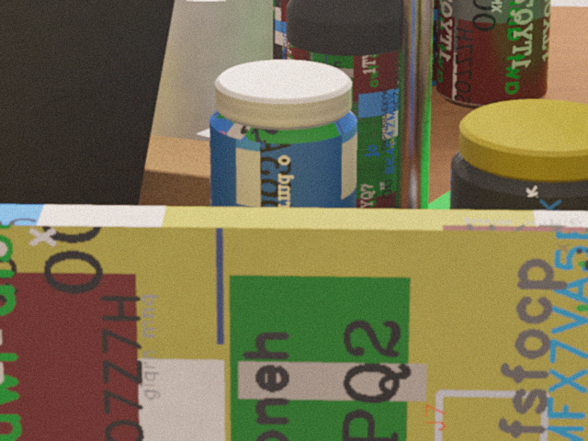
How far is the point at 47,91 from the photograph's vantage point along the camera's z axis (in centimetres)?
108.4

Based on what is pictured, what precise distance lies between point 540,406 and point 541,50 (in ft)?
2.239

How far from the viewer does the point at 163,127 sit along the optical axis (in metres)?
1.338

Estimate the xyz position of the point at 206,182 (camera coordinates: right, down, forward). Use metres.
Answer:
(-0.048, -0.021, 1.196)

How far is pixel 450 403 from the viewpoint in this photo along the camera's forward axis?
78.7 centimetres

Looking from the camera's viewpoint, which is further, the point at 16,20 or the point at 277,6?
the point at 277,6

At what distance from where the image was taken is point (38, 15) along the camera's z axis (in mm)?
1051

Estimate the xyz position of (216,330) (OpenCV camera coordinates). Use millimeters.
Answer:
(-27, 39, 780)

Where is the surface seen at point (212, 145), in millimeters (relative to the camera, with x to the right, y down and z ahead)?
(-38, -35, 1018)

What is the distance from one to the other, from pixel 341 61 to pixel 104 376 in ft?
1.444

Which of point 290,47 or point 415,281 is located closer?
point 415,281

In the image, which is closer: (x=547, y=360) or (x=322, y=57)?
(x=547, y=360)

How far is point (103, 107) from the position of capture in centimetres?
111.5

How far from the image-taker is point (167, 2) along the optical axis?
1.101m

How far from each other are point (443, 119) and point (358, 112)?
0.760 ft

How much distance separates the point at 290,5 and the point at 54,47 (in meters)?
0.185

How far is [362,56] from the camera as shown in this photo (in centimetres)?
119.3

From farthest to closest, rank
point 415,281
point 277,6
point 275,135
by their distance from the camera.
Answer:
point 277,6 > point 275,135 > point 415,281

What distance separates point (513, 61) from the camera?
143.0 cm

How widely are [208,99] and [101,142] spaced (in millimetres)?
201

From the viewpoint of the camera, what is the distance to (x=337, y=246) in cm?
76.7

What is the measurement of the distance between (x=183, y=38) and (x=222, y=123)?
0.309 meters

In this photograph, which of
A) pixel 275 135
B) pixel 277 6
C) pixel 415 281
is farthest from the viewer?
pixel 277 6
